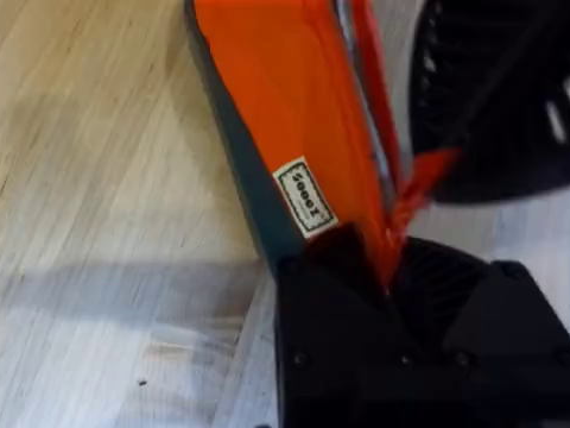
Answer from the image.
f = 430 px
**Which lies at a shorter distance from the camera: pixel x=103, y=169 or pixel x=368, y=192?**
Pixel x=368, y=192

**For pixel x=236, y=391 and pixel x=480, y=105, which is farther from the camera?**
Pixel x=236, y=391

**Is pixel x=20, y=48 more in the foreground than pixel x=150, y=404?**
Nope

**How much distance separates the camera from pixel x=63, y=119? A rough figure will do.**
Approximately 0.26 metres

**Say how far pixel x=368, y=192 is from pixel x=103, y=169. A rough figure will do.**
Approximately 0.16 metres

